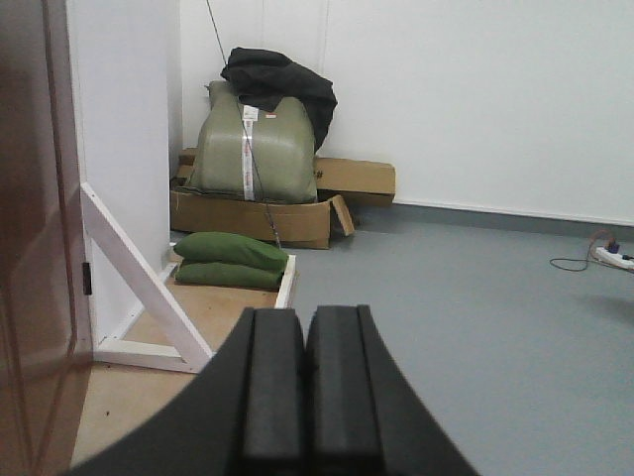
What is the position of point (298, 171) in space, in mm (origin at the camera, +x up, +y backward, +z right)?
(219, -2391, -34)

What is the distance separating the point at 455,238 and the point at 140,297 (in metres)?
1.918

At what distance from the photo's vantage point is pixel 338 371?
94 millimetres

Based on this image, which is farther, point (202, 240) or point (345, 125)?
point (345, 125)

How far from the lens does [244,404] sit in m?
0.085

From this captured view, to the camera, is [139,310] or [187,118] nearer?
[139,310]

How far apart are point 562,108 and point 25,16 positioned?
2.645 metres

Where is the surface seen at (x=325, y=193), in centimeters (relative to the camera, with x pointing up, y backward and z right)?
(12.0, -268.0, 10.9)

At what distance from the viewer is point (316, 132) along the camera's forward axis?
8.776 feet

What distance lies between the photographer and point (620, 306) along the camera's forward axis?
2.177 meters

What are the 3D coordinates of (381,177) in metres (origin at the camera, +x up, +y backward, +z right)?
(0.212, -2.676, 0.417)

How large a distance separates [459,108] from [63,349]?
2.337 m

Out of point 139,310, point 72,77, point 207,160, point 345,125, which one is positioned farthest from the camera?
point 345,125

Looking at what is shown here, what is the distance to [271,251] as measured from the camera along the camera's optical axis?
203.3cm

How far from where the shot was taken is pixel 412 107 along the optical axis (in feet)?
9.121

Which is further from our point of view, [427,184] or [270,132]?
[427,184]

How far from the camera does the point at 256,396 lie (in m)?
0.088

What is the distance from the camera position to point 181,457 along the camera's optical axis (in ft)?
0.230

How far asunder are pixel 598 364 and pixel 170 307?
1499 millimetres

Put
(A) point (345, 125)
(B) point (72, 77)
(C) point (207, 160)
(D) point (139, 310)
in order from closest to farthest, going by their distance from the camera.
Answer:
(B) point (72, 77)
(D) point (139, 310)
(C) point (207, 160)
(A) point (345, 125)

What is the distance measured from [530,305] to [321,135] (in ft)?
4.408

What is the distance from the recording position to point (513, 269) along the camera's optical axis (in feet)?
8.121

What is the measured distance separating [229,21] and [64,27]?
1.690 meters
